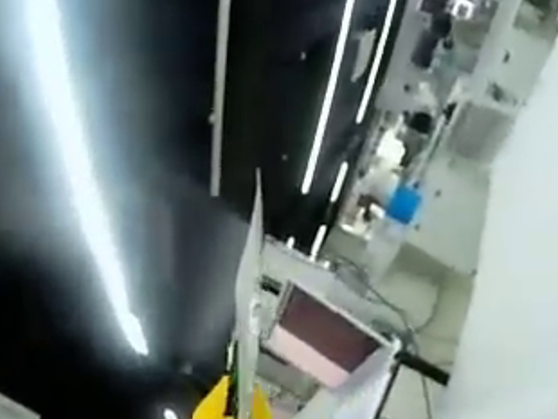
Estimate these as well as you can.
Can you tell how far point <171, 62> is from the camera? 2542 millimetres
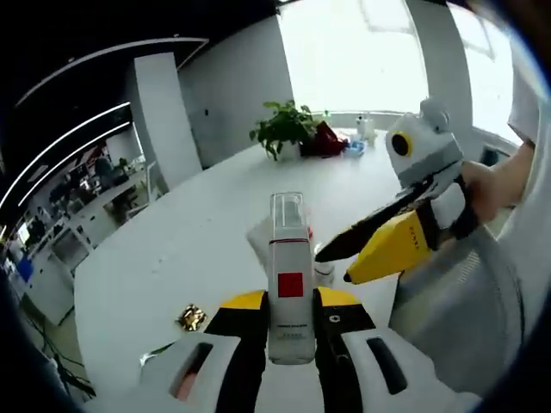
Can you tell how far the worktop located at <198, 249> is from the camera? 490 millimetres
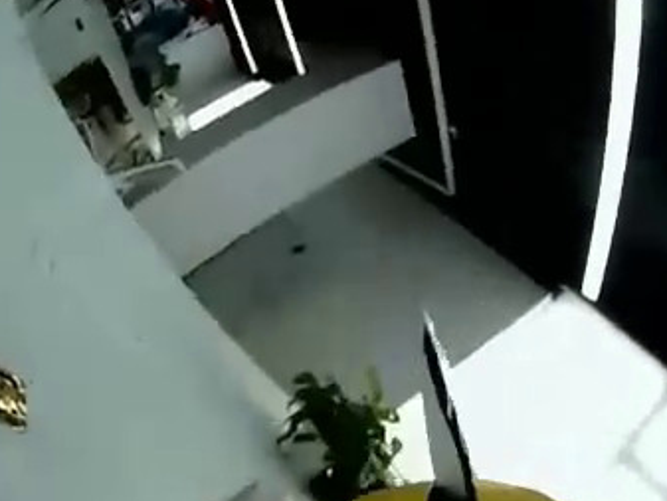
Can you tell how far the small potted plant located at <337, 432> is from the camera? 1010 millimetres
